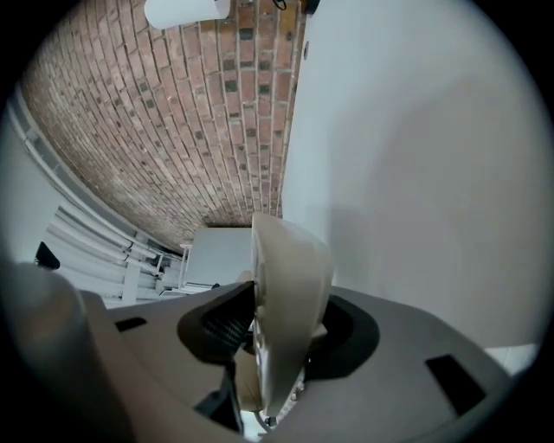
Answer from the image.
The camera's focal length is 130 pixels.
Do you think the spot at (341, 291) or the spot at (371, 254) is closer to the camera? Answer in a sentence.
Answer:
The spot at (341, 291) is closer to the camera.
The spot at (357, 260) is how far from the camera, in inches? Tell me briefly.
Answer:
Approximately 5.4in.
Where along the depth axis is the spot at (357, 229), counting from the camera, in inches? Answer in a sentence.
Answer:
I'd say 5.5in.
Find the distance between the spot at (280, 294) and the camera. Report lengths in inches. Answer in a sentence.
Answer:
Its depth is about 2.5in.
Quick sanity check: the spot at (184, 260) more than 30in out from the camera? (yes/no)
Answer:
yes
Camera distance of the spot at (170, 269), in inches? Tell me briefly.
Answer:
About 69.4in from the camera.
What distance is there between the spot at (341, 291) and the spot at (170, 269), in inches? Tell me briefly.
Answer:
roughly 103.4in
